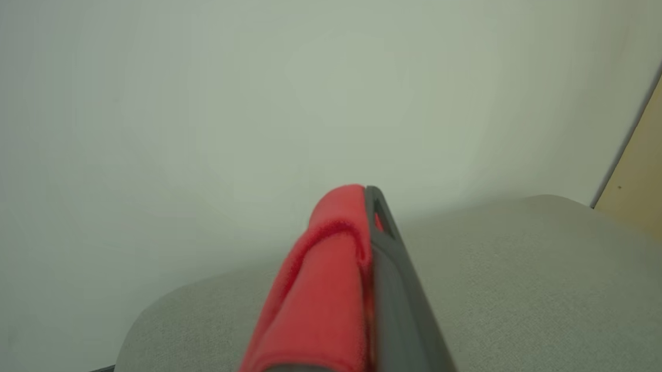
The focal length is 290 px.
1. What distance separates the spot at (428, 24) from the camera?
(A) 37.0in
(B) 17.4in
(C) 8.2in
(B)
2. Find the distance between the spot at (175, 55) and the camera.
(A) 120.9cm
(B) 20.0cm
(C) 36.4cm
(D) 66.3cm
(C)
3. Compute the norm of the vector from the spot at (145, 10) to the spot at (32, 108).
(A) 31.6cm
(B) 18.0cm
(B)
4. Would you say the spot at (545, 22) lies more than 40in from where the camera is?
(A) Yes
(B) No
(B)
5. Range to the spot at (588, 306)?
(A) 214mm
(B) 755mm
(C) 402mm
(C)
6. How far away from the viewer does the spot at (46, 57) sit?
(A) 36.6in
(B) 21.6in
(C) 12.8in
(C)
